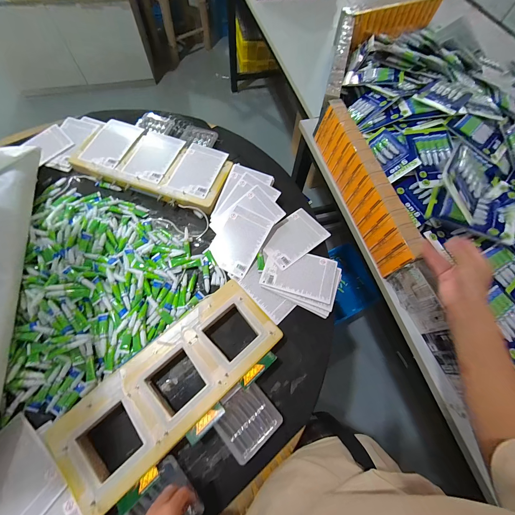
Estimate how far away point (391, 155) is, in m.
0.639
